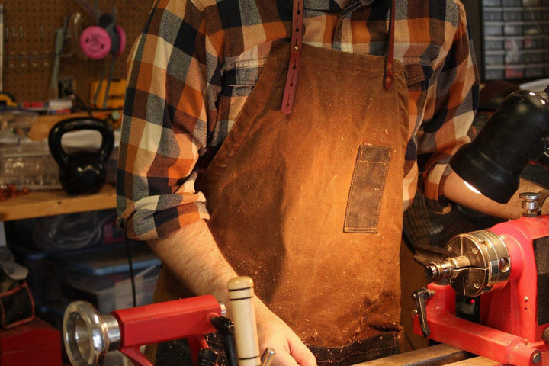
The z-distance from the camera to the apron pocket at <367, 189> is 7.0 feet.
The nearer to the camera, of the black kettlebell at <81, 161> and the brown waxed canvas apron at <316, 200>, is the brown waxed canvas apron.
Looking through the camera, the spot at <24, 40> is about 11.4 feet away.
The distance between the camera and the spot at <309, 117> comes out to 6.8 feet.
